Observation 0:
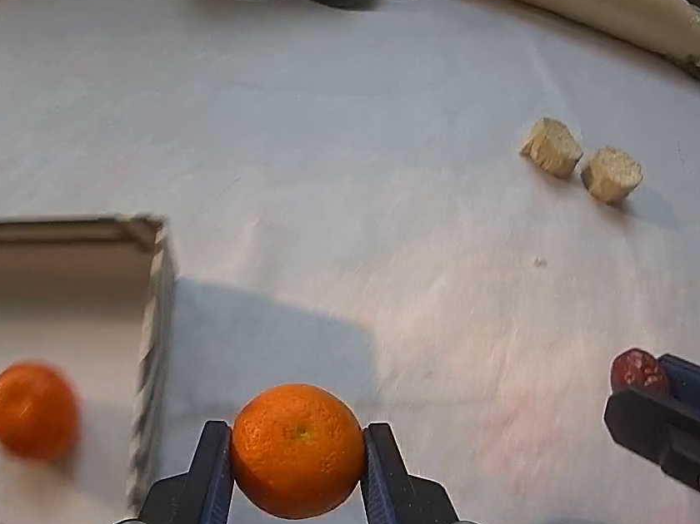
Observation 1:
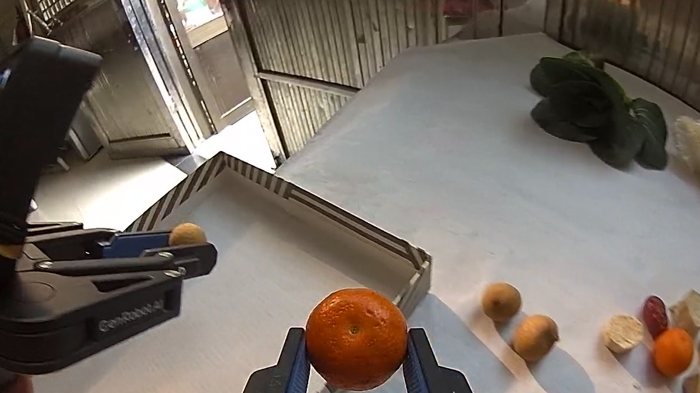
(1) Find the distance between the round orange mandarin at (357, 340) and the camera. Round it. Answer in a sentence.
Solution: It's about 4 in away.
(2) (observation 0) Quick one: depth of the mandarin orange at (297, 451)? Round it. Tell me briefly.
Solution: 4 in from the camera.
